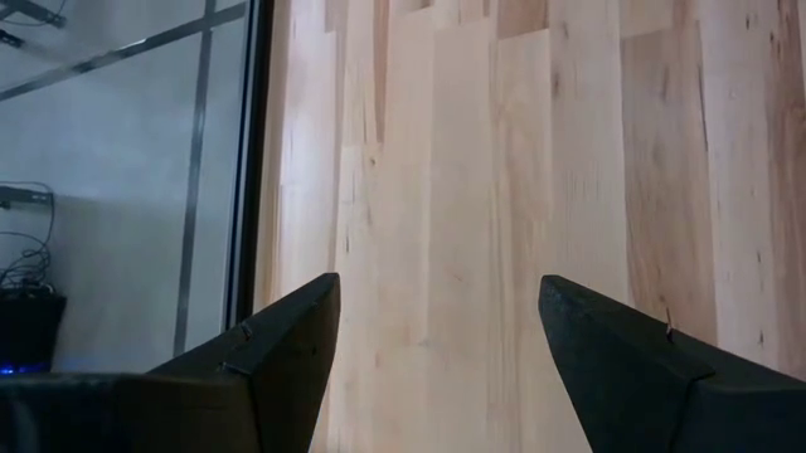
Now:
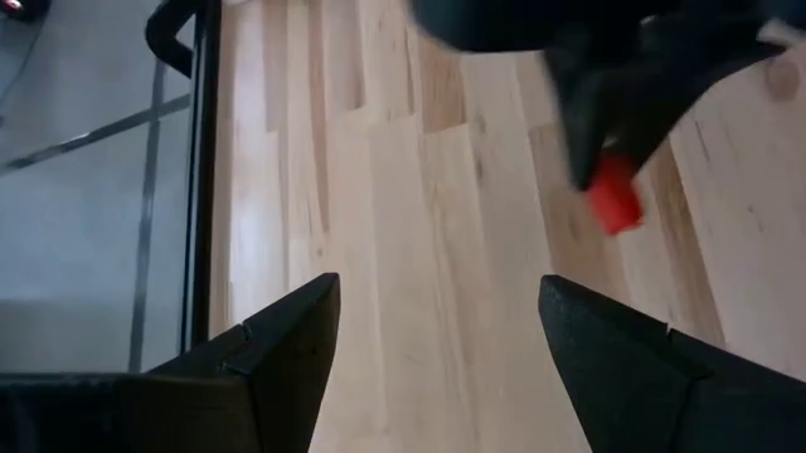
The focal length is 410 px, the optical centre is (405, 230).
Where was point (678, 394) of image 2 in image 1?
on the gripper
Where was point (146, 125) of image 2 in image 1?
[199, 35]
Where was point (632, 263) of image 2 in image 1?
[722, 198]
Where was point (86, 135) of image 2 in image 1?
[142, 41]
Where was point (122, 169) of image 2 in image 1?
[175, 79]
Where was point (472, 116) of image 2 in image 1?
[556, 20]
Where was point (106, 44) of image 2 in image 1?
out of view
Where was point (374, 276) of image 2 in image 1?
[427, 190]
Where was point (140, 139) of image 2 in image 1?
[193, 49]
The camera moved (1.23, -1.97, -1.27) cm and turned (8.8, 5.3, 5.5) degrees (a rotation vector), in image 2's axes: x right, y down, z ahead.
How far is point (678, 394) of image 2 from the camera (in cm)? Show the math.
Same point in image 1: it moves with the camera, so can't triangulate
Depth by eye ≈ 6.0 cm
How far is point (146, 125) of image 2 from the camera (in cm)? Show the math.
Same point in image 1: (199, 35)
Lens distortion: small
With the camera's turn undone = (199, 35) rotated by (-8.8, -5.3, -5.5) degrees = (147, 121)
Shift in y = 121 − 125 = -4 px, too small to triangulate
Depth by eye ≈ 193.2 cm
